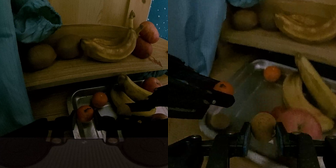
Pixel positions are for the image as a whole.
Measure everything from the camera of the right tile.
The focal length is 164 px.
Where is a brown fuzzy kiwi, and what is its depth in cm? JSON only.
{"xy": [263, 126], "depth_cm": 13.5}
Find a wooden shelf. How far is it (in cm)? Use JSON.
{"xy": [331, 50], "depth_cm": 27.9}
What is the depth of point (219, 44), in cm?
37.5
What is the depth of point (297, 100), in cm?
24.9
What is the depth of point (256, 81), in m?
0.324
